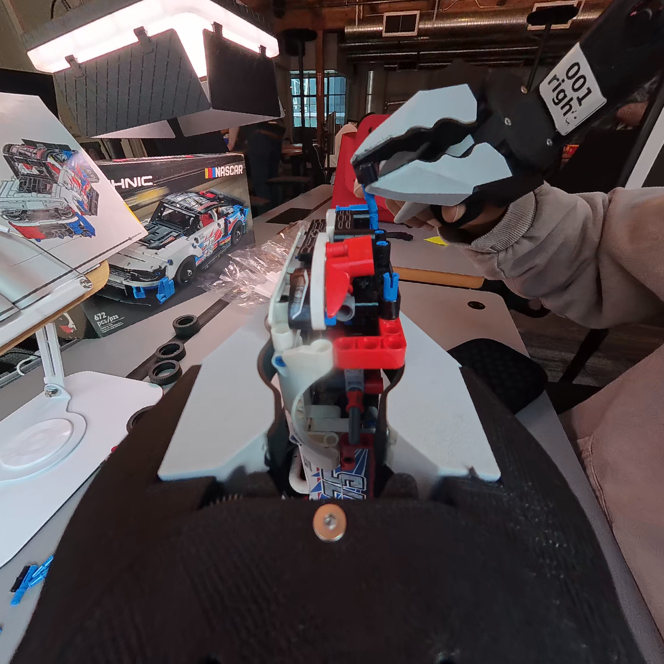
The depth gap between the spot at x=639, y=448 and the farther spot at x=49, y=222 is 0.050 meters.
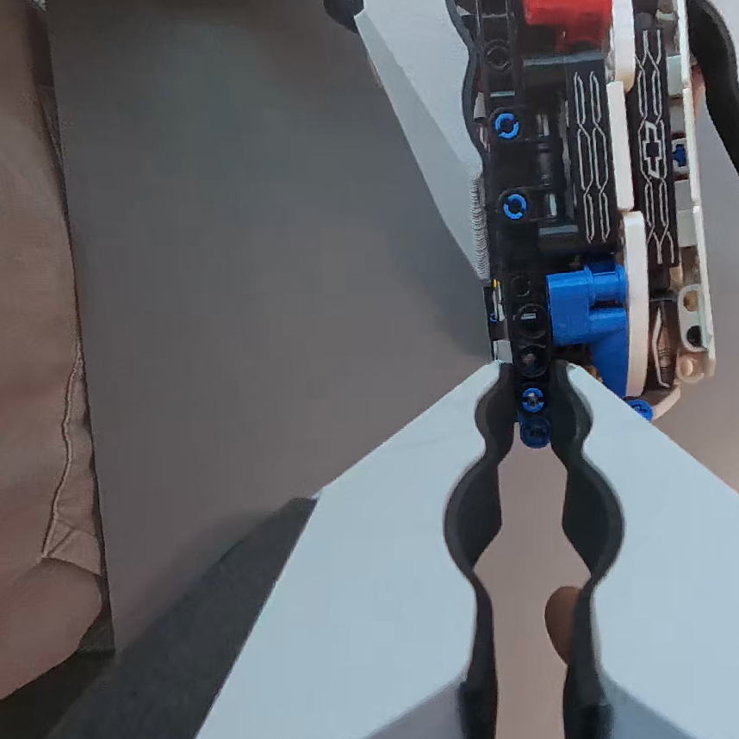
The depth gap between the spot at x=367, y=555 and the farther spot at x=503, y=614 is 0.326 meters.
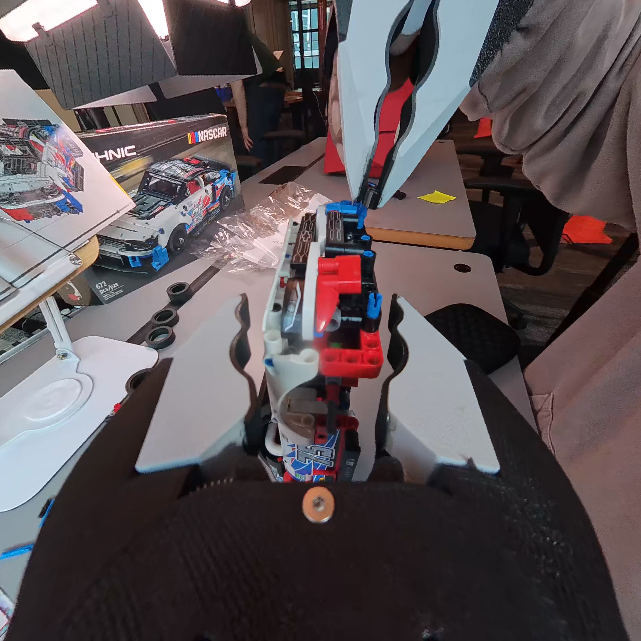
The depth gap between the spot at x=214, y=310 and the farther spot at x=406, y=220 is 0.192 meters.
